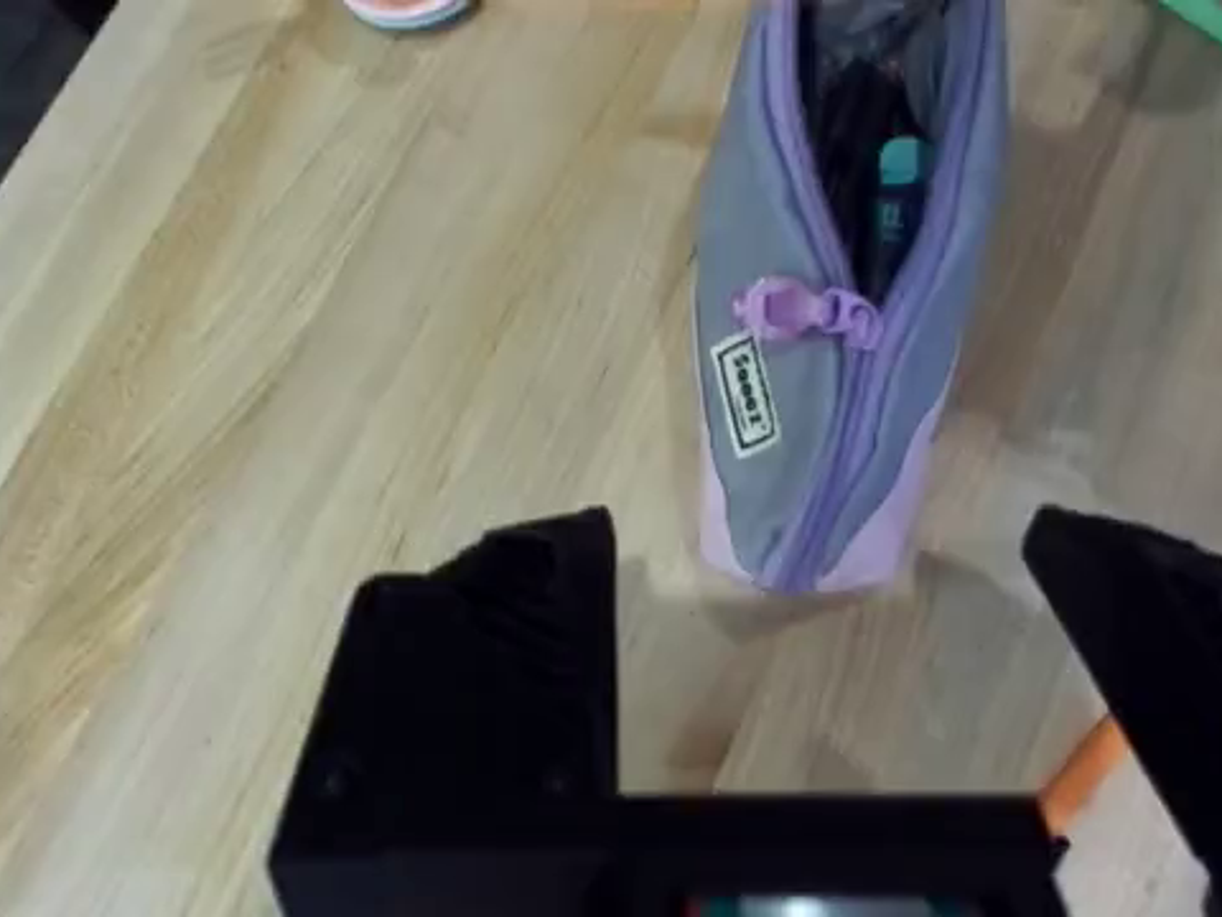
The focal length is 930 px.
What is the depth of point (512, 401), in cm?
36.9
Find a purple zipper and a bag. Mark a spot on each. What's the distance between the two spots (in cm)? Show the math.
Purple zipper: pixel (798, 556), depth ≈ 28.2 cm
Bag: pixel (826, 352), depth ≈ 26.4 cm
Offset in the image plane ≈ 6.0 cm
Depth offset = 28.2 - 26.4 = 1.8 cm
Distance = √(offset in the image plane² + depth offset²) = √(6.0² + 1.8²) = 6.3 cm
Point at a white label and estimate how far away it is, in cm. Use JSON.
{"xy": [739, 368], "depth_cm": 29.9}
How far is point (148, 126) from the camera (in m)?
0.428
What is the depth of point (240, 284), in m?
0.400
